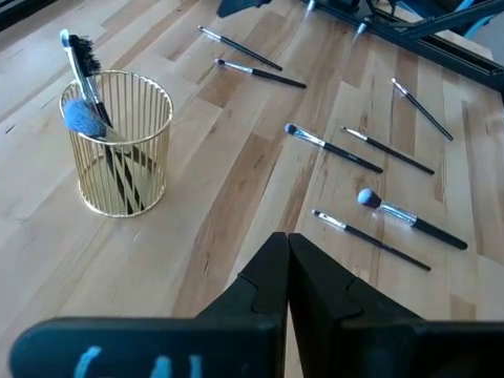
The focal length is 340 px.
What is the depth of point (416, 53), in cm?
67.5
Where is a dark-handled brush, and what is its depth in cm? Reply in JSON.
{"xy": [369, 198], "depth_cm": 39.9}
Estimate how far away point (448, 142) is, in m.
0.530
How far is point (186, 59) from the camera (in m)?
0.469
